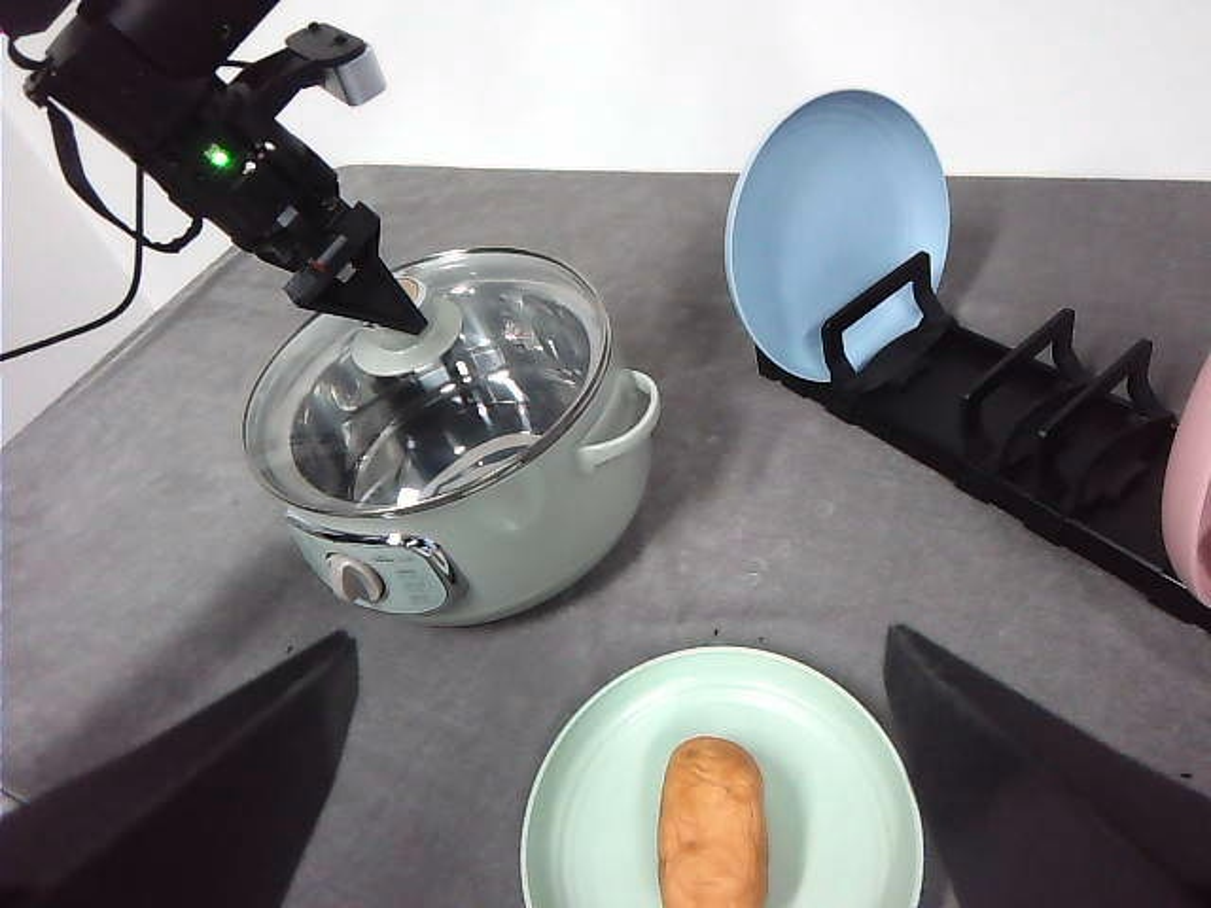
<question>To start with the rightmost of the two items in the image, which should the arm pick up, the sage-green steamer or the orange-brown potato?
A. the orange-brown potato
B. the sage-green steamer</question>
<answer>A</answer>
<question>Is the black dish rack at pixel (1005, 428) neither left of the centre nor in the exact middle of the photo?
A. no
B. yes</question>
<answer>B</answer>
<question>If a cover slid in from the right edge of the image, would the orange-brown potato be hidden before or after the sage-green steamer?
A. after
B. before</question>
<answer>B</answer>
